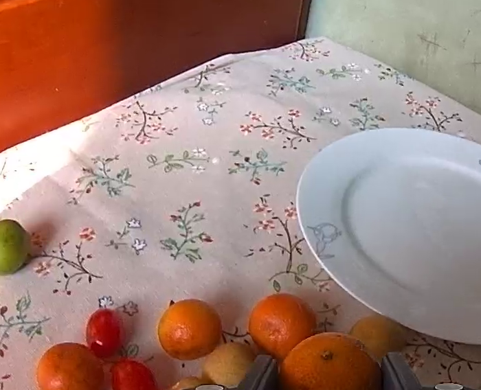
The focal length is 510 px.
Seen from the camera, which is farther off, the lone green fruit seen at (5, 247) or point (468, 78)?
When the lone green fruit seen at (5, 247) and point (468, 78) are compared by camera distance, the farther is point (468, 78).
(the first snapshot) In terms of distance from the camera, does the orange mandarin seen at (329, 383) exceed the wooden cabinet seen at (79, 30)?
no
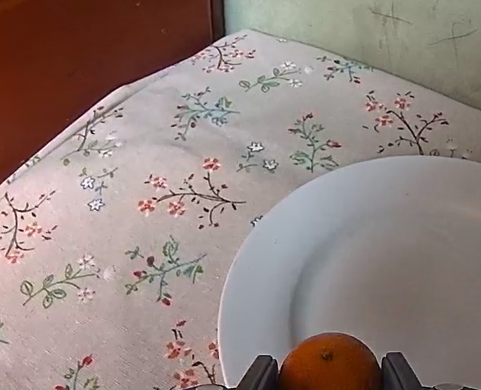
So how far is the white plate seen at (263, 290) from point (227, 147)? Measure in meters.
As the crow flies, the white plate seen at (263, 290) to point (227, 147) is 0.116 meters.
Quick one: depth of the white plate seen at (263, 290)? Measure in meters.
In camera coordinates, the white plate seen at (263, 290) has a depth of 0.226 meters.
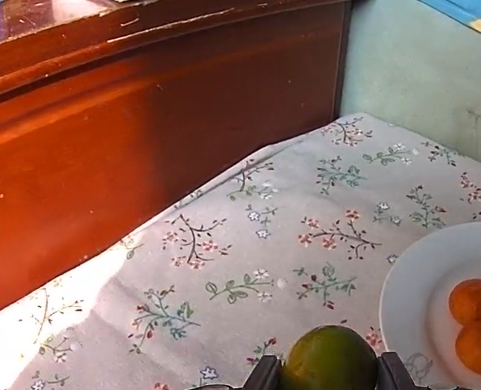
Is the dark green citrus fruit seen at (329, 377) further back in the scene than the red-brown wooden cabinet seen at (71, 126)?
no
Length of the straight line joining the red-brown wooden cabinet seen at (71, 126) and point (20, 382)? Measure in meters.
The actual distance between the red-brown wooden cabinet seen at (71, 126) and point (20, 382) is close to 0.161 meters.
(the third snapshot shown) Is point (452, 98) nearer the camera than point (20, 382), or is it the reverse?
Of the two, point (452, 98) and point (20, 382), the one nearest the camera is point (20, 382).
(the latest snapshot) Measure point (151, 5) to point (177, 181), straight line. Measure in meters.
Straight-line distance, point (151, 5) to point (177, 181): 0.153 meters.
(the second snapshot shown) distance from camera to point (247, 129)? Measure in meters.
The estimated depth of point (247, 129) from the camera is 0.327 meters.
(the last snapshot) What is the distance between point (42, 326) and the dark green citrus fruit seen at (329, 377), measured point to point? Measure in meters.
The distance separating point (42, 326) and the dark green citrus fruit seen at (329, 377) is roughly 0.235 meters.
